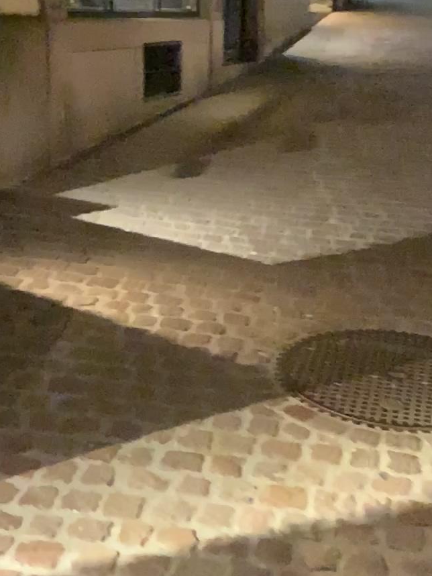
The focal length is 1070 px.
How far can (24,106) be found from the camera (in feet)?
16.5

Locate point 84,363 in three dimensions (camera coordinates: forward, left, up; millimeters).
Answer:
(3115, 381, -221)

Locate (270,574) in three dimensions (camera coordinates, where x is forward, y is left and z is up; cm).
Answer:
(219, -11, -60)

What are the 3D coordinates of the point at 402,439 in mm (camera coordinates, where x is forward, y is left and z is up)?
(2761, -486, -395)

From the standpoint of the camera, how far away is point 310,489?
2.51 m

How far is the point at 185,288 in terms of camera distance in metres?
3.74

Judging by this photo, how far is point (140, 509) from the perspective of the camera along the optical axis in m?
2.40

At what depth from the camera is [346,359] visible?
10.6ft

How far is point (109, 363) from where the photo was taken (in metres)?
3.12

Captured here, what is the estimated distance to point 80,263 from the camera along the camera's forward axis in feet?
12.9

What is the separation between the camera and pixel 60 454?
2623mm

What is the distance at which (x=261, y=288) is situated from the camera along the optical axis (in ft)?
12.4
